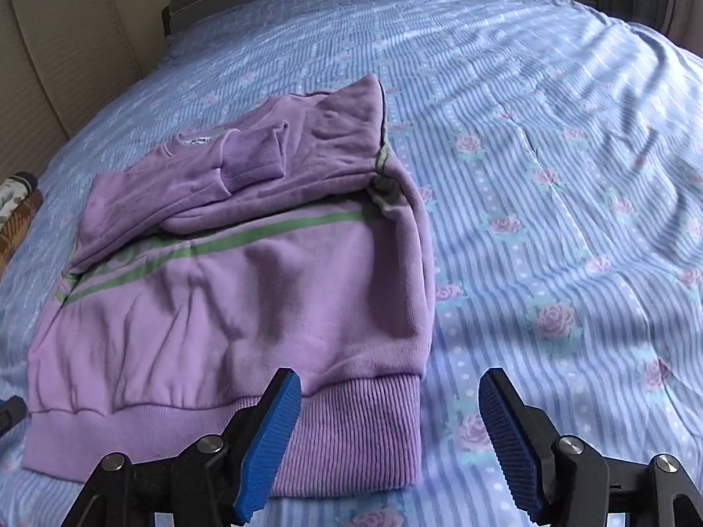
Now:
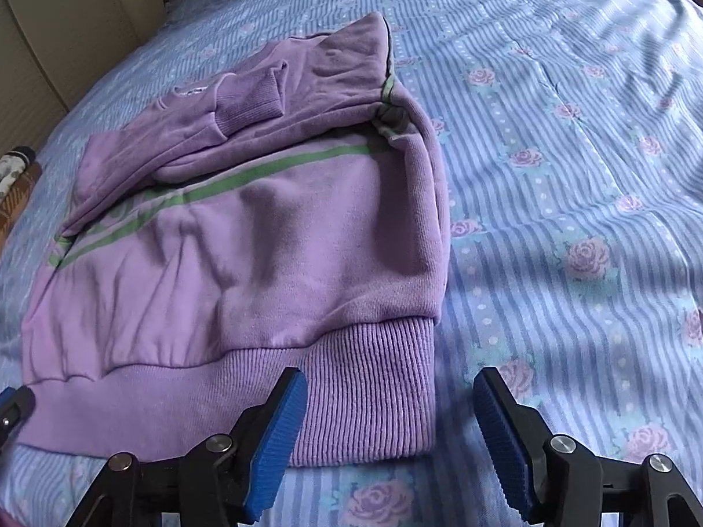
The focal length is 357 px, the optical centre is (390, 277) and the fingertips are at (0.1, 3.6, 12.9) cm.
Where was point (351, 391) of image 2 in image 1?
[350, 435]
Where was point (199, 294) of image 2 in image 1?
[207, 343]
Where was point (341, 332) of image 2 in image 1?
[341, 385]
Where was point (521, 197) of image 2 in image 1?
[499, 264]
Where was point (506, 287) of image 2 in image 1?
[483, 346]
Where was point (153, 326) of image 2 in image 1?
[165, 370]
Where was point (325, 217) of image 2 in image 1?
[326, 281]
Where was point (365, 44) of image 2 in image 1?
[361, 110]
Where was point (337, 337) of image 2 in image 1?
[337, 389]
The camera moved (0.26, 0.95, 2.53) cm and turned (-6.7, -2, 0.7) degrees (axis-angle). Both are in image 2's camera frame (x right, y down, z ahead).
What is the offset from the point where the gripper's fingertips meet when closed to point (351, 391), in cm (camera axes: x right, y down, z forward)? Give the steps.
Match in image 1: (350, 435)
Lens distortion: too large to triangulate
Depth ~ 12.4 cm
Right of the camera = (x - centre x) * depth / focal length = (351 - 390) * 12.4 / 357 = -1.4 cm
Down from the camera = (y - centre y) * depth / focal length = (391 - 277) * 12.4 / 357 = 4.0 cm
From the fingertips = (right, down, depth) - fingertips = (-1.4, 4.0, 12.4) - (0.1, 3.6, 12.9) = (-1.5, 0.4, -0.5) cm
Would the fingertips close on that exact spot? yes
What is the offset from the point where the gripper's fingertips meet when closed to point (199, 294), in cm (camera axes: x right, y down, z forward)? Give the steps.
Match in image 1: (207, 343)
Lens distortion: significant, but it mostly cancels in the depth
Corrected for the turn = (207, 343) rotated by (6.7, 2, -0.7) degrees = (226, 302)
Disparity in x = 226 - 199 = 27 px
Pixels from centre = 226 - 390 = -164 px
Depth = (focal length * move right - pixels from centre * move ahead) / disparity = (357 * 0.26 - (-164) * 2.53) / 27 = (92.82 - (-414.92)) / 27 = 507.74 / 27 = 18.8 cm
Right of the camera ~ -11.2 cm
Down from the camera ~ 1.0 cm
From the fingertips = (right, down, depth) - fingertips = (-11.2, 1.0, 18.8) - (0.1, 3.6, 12.9) = (-11.3, -2.6, 5.9) cm
Would the fingertips close on that exact spot? no
